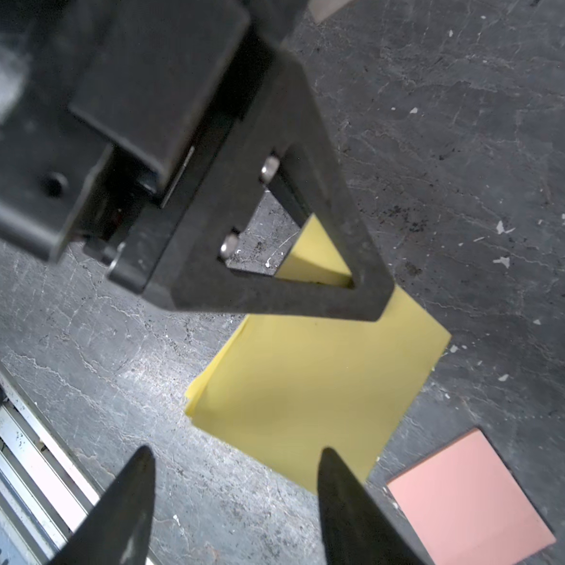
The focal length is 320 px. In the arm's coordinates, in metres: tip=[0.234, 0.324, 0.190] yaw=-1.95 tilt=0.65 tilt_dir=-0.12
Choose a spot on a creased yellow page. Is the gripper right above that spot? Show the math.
Creased yellow page: at (306, 385)
Spot straight below the gripper: (250, 443)
Error right in the image ~ 0.019 m
Error up in the image ~ 0.018 m
Image right, in the arm's axes = (cos(yaw), sin(yaw)) = (cos(-1.95), sin(-1.95)) = (-0.370, -0.929)
Image up, in the arm's axes = (-sin(yaw), cos(yaw)) = (0.929, -0.370)
Move = error right * image right + error up * image up = 0.019 * (-0.370, -0.929) + 0.018 * (0.929, -0.370) = (0.010, -0.024) m
New position = tip + move = (0.234, 0.324) + (0.010, -0.024) = (0.244, 0.300) m
Distance to move = sqrt(0.010**2 + (-0.024)**2) = 0.026 m
Lined up (within 0.02 m)? 0.026 >= 0.02, so no
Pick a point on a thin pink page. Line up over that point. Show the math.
Thin pink page: at (466, 507)
Spot straight below the gripper: (250, 443)
Error right in the image ~ 0.131 m
Error up in the image ~ -0.078 m
Image right, in the arm's axes = (cos(yaw), sin(yaw)) = (cos(-1.95), sin(-1.95)) = (-0.370, -0.929)
Image up, in the arm's axes = (-sin(yaw), cos(yaw)) = (0.929, -0.370)
Move = error right * image right + error up * image up = 0.131 * (-0.370, -0.929) + (-0.078) * (0.929, -0.370) = (-0.121, -0.093) m
New position = tip + move = (0.234, 0.324) + (-0.121, -0.093) = (0.113, 0.231) m
Distance to move = sqrt((-0.121)**2 + (-0.093)**2) = 0.153 m
Lined up already (within 0.02 m)? 0.153 >= 0.02, so no
